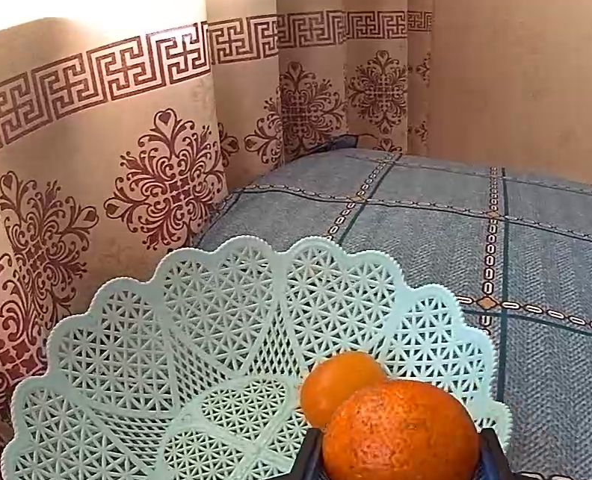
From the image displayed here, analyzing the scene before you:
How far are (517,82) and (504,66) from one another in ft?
0.17

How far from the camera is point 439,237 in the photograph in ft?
1.14

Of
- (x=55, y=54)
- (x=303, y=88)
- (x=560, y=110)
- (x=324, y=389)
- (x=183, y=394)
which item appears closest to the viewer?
(x=324, y=389)

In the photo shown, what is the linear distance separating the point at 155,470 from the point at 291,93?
0.52m

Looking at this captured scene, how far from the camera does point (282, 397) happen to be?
230 mm

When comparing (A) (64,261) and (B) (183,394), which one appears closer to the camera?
(B) (183,394)

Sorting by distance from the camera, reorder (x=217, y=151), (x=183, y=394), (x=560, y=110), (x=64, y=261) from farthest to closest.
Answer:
1. (x=560, y=110)
2. (x=217, y=151)
3. (x=64, y=261)
4. (x=183, y=394)

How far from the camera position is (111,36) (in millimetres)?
334

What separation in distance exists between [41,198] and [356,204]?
27.7 centimetres

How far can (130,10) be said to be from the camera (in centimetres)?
33.2

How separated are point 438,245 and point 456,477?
0.871 ft

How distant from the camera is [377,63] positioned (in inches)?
28.43

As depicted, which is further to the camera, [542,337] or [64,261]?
[64,261]

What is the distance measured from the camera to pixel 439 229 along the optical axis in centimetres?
36.1

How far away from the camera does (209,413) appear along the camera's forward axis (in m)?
0.23

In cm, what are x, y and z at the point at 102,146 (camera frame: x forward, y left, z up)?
(37.0, 16.8, 8.5)

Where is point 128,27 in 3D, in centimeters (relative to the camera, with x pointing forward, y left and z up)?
(33.5, 14.4, 17.7)

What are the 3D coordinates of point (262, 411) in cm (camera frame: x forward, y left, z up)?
(22.2, 1.9, -8.6)

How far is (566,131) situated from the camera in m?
0.95

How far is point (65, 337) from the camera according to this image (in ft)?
0.70

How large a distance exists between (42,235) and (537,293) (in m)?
0.39

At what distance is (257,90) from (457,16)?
2.364 ft

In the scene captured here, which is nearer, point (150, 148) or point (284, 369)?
point (284, 369)
